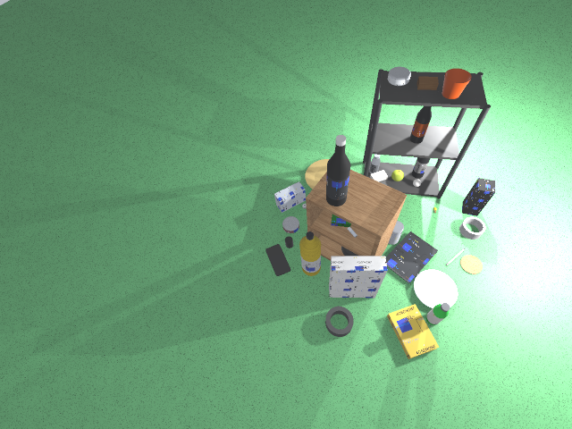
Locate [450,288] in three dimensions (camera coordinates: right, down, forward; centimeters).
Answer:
(71.0, 31.9, 138.1)

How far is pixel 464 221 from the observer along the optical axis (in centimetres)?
151.0

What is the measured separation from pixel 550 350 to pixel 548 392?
0.512ft

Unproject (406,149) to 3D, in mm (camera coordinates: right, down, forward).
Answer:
(550, -296, 1460)

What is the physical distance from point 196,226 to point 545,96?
7.386ft

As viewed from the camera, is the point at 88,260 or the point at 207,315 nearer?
the point at 207,315

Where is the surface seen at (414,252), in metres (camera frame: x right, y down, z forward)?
(0.593, 0.176, 1.476)

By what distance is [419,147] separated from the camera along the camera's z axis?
4.788 ft

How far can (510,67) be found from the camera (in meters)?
2.164

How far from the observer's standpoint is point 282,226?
1.610m

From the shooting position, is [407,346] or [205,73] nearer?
[407,346]

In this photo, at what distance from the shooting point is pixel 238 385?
125.7 cm

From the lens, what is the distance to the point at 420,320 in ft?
4.255

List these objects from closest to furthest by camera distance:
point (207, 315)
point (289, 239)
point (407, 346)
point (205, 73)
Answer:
point (407, 346) < point (207, 315) < point (289, 239) < point (205, 73)

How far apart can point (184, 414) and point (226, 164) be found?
1.259 metres

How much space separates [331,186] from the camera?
108.6 cm

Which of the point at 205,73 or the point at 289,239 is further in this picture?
the point at 205,73

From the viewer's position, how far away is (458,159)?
4.609ft

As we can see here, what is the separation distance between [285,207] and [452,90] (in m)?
0.891

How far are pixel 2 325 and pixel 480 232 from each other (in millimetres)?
2247

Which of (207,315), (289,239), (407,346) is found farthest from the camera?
(289,239)

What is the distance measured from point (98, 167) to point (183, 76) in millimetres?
965

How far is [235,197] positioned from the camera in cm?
176.1
